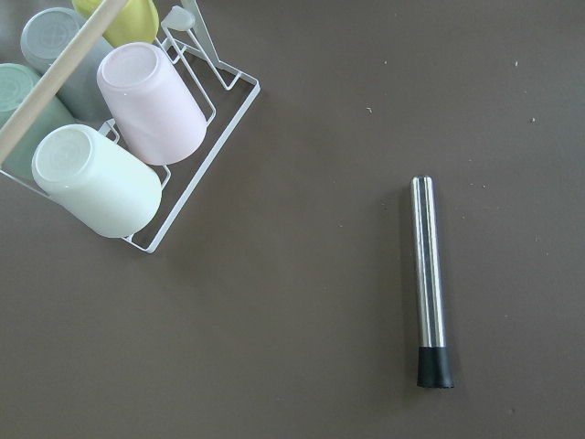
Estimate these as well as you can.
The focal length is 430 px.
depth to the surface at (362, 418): 40cm
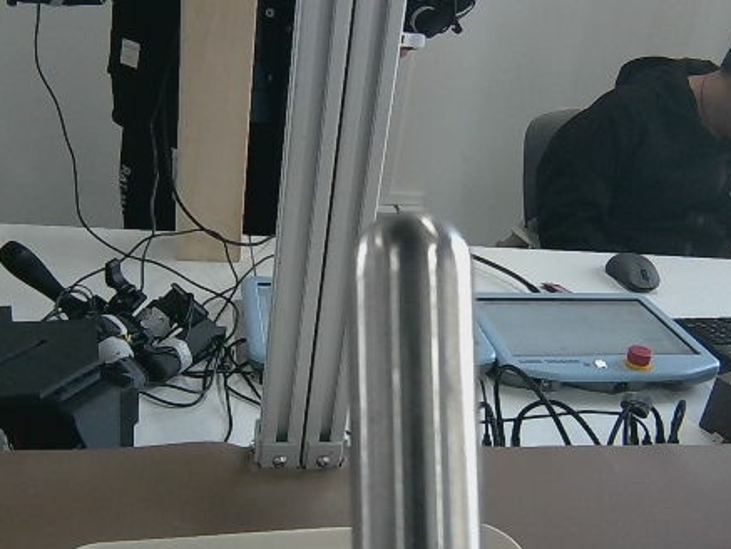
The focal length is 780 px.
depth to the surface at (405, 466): 10cm
